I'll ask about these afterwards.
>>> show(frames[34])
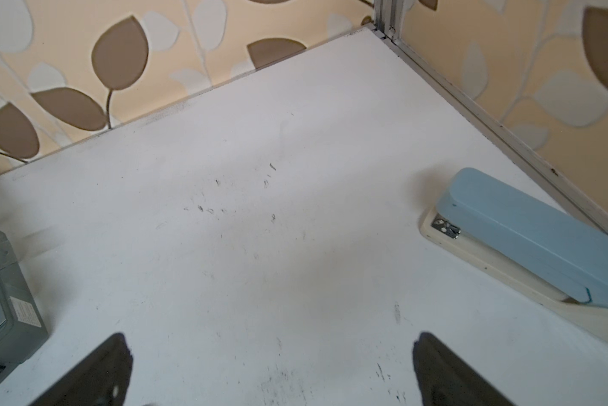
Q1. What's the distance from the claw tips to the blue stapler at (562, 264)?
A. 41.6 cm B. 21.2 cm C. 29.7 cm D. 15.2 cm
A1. B. 21.2 cm

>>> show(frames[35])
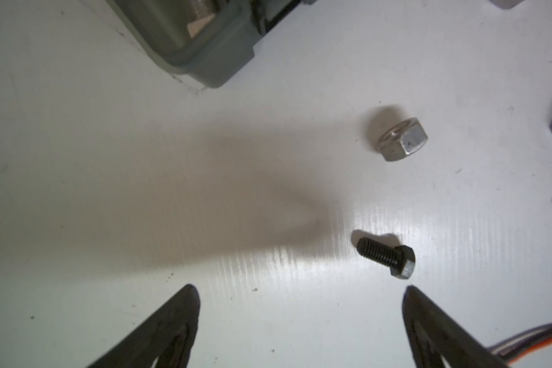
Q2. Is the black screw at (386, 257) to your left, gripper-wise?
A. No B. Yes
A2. A. No

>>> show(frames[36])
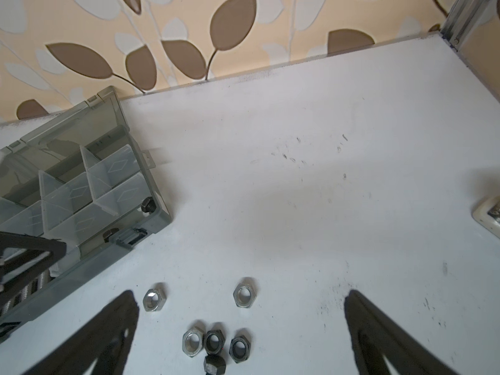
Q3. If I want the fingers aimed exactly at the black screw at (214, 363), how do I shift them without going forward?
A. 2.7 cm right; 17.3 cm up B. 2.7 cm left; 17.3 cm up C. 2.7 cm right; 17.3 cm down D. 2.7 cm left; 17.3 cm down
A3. D. 2.7 cm left; 17.3 cm down

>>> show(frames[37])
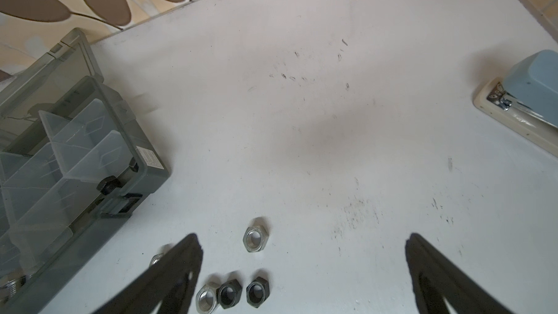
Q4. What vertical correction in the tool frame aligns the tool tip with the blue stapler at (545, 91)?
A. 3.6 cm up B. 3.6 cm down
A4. A. 3.6 cm up

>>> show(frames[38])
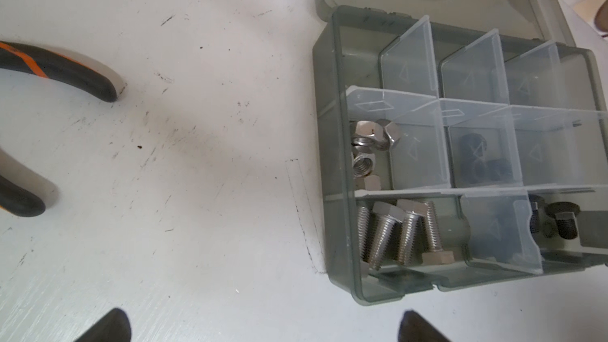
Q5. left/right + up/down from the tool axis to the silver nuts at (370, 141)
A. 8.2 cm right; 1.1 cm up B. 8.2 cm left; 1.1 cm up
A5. A. 8.2 cm right; 1.1 cm up

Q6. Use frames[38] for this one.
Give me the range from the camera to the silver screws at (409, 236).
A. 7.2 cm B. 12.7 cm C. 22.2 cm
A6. C. 22.2 cm

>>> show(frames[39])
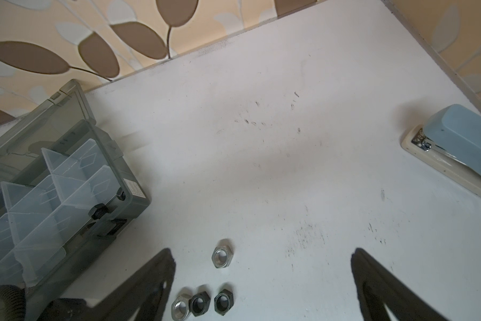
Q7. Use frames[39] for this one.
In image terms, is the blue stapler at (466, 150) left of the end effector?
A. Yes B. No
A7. B. No

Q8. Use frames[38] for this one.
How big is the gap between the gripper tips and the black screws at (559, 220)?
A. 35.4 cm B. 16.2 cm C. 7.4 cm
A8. A. 35.4 cm

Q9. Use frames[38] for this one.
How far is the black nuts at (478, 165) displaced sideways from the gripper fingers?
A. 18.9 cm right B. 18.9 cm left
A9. A. 18.9 cm right

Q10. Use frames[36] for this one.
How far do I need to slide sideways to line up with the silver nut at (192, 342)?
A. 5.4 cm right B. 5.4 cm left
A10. B. 5.4 cm left

